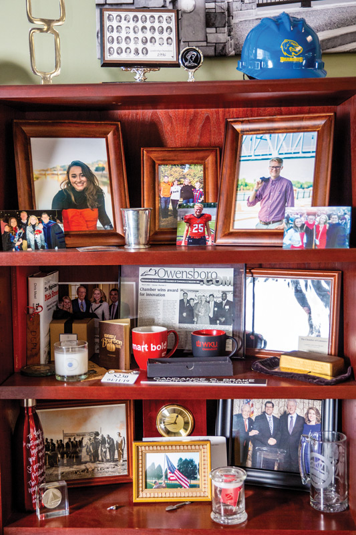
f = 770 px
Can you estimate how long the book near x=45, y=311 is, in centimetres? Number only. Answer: 21.5
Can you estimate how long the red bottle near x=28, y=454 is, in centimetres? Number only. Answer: 25.3
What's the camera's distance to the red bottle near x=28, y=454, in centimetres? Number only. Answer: 174.9
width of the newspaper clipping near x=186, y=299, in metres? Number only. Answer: 0.232
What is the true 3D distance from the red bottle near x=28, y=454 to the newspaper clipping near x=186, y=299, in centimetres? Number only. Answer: 51.7
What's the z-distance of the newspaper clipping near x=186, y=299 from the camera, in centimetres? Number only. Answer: 187.3
